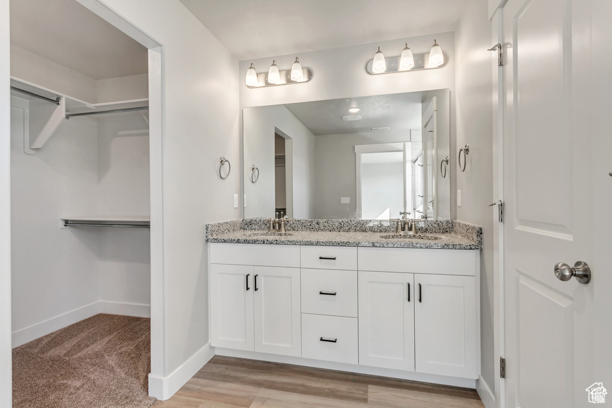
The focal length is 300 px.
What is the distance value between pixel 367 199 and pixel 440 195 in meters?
0.53

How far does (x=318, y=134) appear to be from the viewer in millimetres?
2504

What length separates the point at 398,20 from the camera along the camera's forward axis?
2.04 m

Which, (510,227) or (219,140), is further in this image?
(219,140)

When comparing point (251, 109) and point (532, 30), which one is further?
point (251, 109)

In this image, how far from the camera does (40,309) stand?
245 centimetres

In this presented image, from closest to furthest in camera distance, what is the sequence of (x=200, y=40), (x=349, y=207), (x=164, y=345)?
(x=164, y=345), (x=200, y=40), (x=349, y=207)

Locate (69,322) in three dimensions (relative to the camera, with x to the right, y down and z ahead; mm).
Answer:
(-2100, 1054, 2666)

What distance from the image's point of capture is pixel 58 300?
8.52 ft

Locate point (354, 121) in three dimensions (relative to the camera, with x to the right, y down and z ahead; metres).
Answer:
(0.39, -0.66, 2.43)

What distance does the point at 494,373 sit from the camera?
4.89 feet

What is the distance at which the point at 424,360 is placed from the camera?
177 centimetres

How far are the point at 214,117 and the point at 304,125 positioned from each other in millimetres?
727

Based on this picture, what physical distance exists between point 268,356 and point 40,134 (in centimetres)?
241

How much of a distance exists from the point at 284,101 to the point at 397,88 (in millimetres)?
903

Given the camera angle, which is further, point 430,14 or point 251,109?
point 251,109

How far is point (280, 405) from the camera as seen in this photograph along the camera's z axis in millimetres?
1638

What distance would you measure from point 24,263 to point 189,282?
1.50 metres

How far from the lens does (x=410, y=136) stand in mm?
2336

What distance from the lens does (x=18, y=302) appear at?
2293 mm

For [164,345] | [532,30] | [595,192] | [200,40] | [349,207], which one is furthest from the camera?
[349,207]

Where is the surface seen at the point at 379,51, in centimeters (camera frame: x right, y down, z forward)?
(55, -114, 224)

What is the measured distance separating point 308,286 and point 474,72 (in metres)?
1.63
